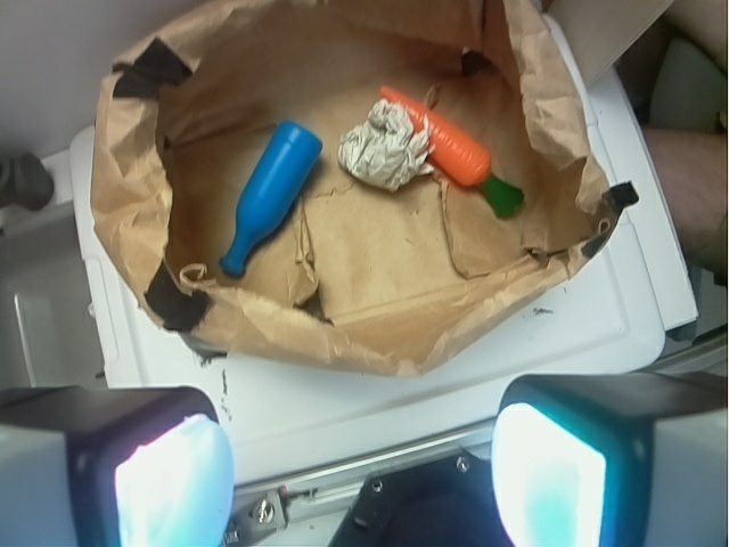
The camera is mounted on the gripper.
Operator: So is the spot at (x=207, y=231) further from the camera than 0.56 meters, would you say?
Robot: No.
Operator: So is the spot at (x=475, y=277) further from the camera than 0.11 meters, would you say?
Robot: Yes.
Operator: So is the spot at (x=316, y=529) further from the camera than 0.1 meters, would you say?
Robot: Yes.
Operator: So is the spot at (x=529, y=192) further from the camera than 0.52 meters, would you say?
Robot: No.
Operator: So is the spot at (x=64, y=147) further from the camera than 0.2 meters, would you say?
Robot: Yes.
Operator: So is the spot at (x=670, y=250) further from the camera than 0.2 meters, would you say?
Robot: Yes.
